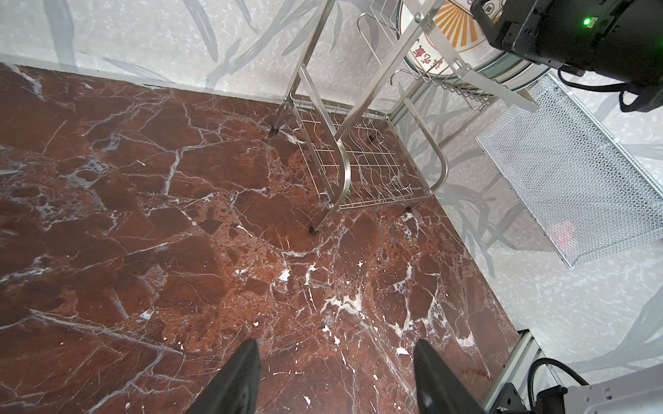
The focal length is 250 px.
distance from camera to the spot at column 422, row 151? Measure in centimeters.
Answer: Close to 86.7 centimeters.
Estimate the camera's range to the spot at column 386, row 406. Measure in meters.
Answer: It's roughly 0.376 meters from the lens.
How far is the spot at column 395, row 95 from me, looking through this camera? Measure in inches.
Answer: The camera is 33.0 inches from the spot at column 395, row 95.
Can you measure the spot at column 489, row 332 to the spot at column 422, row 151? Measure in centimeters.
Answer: Looks like 54.1 centimeters.
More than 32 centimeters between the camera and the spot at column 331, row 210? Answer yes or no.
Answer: Yes
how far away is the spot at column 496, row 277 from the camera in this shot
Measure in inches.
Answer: 28.6 inches from the camera.
